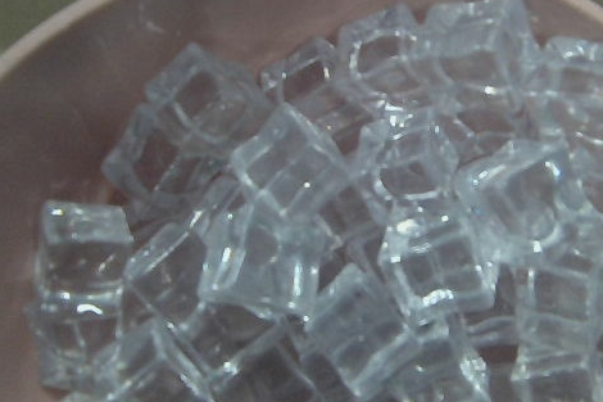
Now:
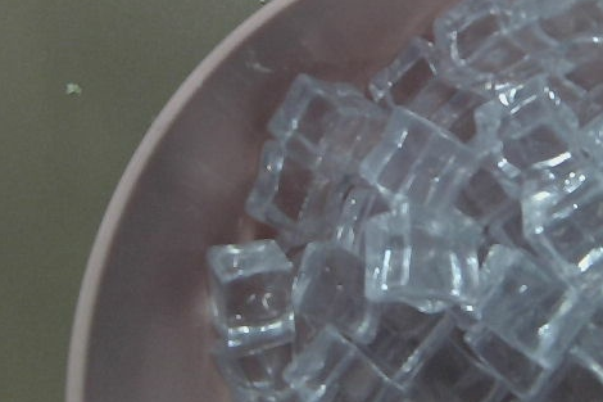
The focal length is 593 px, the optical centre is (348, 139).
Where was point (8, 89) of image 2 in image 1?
out of view
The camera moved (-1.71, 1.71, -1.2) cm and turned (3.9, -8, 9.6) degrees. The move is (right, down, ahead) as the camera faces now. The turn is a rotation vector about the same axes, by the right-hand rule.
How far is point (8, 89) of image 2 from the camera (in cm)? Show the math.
Match in image 1: out of view, so can't triangulate
Depth ≈ 24.2 cm
